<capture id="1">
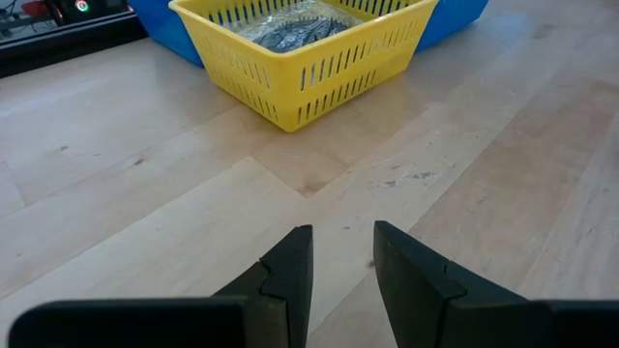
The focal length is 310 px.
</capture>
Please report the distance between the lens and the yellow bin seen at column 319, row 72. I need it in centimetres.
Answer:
17.9 centimeters
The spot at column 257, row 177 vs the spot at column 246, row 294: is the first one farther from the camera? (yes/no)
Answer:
yes
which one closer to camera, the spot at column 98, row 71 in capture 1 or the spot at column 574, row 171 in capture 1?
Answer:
the spot at column 574, row 171 in capture 1
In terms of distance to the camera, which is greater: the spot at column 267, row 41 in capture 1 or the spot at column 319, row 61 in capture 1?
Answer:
the spot at column 267, row 41 in capture 1
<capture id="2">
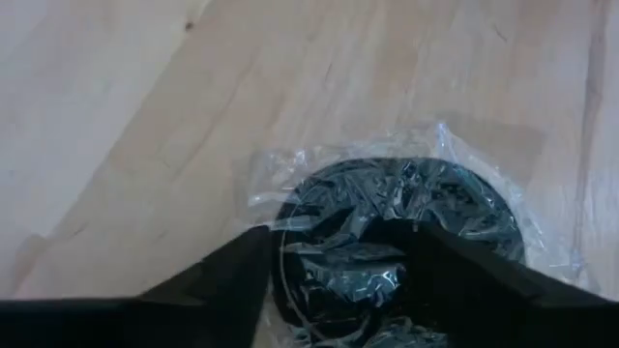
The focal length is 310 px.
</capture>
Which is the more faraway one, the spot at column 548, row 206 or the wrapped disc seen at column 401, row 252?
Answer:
the spot at column 548, row 206
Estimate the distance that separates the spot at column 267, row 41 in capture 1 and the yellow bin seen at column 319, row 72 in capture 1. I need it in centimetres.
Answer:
7.2 centimeters
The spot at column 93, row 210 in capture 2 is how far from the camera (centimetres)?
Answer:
10.5 centimeters
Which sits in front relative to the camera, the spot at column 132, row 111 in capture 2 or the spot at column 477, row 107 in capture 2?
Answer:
the spot at column 132, row 111 in capture 2
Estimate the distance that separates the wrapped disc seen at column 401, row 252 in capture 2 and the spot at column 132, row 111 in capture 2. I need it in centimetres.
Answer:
10.9 centimeters
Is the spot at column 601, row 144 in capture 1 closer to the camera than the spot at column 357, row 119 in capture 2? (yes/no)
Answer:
no
